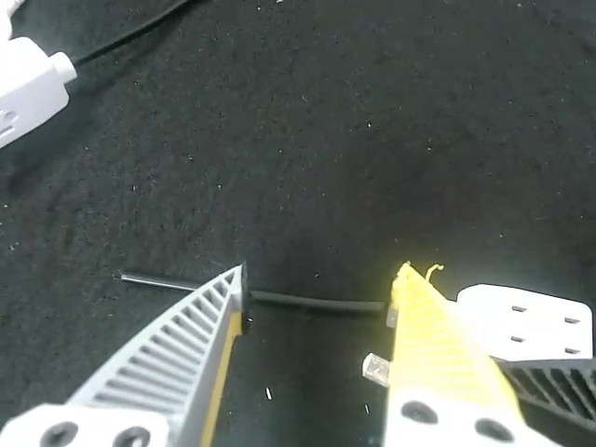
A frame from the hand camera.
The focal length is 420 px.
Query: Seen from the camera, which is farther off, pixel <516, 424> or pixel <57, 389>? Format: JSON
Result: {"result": "pixel <57, 389>"}
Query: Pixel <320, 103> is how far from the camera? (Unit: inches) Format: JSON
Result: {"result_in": 8.4}
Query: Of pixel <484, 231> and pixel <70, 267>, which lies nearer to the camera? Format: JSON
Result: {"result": "pixel <70, 267>"}
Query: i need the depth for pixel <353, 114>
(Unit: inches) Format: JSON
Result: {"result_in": 8.4}
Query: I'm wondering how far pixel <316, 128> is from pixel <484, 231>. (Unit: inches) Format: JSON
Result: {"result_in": 3.7}
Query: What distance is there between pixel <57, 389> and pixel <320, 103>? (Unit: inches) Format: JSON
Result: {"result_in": 6.6}
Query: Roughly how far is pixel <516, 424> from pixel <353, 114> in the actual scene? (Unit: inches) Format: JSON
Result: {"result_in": 6.6}
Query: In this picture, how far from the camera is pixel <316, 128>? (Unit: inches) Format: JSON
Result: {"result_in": 8.2}
